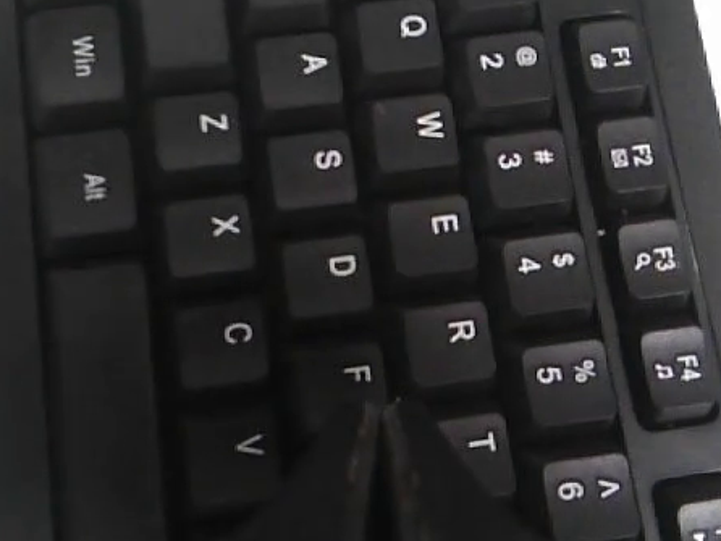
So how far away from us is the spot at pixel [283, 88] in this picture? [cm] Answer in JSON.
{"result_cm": 14.2}
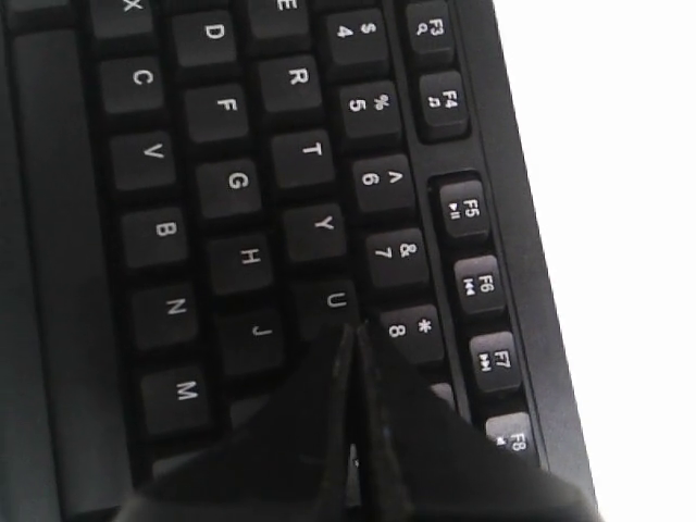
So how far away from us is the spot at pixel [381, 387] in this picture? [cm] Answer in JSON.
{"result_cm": 8.6}
